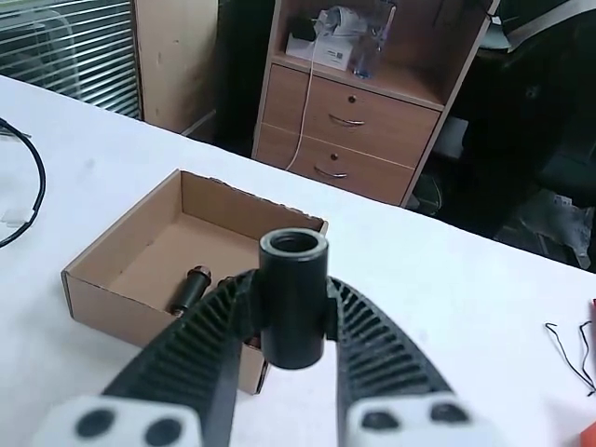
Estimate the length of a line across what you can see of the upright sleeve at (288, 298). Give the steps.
Real size: about 2.1 cm
Edges: (262, 298), (326, 298)
Apparent size = 326 - 262 = 64 px
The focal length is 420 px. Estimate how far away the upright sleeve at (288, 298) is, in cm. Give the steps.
Distance from the camera = focal length * real size / apparent size = 420 * 2.1 / 64 = 13.8 cm
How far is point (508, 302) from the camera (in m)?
0.46
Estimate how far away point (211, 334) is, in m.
0.10
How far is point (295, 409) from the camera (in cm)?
30.1
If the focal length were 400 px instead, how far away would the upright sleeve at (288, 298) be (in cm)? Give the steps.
Distance from the camera = focal length * real size / apparent size = 400 * 2.1 / 64 = 13.1 cm
